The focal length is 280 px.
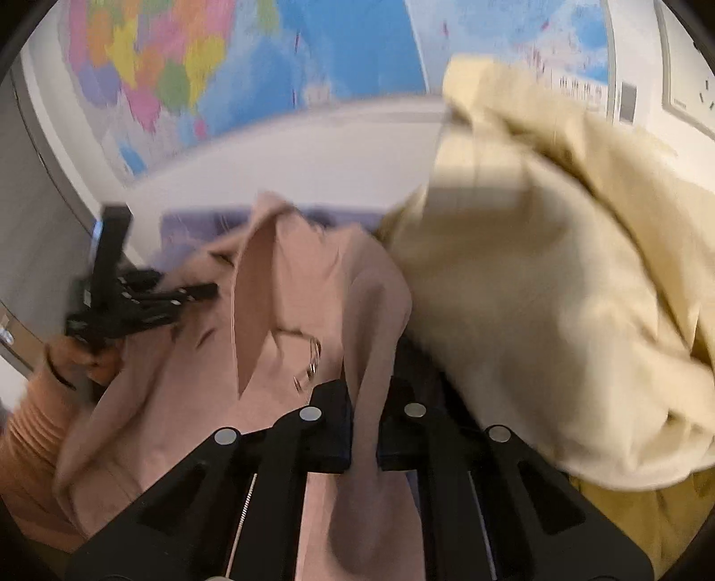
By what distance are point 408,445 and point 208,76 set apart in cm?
36.8

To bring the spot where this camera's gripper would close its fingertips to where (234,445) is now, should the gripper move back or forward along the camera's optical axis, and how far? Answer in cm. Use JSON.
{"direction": "back", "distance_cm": 7.1}

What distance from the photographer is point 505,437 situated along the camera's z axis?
0.060 m

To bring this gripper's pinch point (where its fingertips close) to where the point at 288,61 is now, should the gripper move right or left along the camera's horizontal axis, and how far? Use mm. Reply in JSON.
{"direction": "left", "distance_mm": 64}

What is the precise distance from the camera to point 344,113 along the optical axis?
0.208m

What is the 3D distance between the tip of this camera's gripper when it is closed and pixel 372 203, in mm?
199

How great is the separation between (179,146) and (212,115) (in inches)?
4.94

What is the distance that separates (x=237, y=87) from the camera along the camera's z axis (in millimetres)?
213

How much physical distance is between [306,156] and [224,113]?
0.125 m

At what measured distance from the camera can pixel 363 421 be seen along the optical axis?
7.6cm

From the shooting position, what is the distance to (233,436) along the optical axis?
62 mm

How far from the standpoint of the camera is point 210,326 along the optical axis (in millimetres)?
286

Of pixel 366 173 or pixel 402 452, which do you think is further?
pixel 366 173

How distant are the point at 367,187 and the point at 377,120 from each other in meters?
0.076

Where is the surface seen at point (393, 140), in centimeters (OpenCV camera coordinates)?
(3.0, -13.0, 21.2)

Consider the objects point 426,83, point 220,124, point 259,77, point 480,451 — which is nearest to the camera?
point 480,451

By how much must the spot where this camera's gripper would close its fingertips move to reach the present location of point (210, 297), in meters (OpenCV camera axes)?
(-0.173, -0.030, 0.160)

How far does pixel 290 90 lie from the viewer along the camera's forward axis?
0.203 metres

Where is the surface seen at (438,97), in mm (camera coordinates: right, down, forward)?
(60, -145, 164)

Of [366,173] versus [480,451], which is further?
[366,173]

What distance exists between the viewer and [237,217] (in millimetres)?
385

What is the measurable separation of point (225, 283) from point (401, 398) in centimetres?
27.5

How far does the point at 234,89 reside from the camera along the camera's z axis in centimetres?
21.7

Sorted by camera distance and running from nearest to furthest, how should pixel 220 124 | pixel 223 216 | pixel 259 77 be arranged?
pixel 259 77 < pixel 220 124 < pixel 223 216

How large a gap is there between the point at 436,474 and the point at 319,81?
0.267 meters

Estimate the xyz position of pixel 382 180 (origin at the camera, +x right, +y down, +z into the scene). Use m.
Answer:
(0.023, -0.107, 0.252)
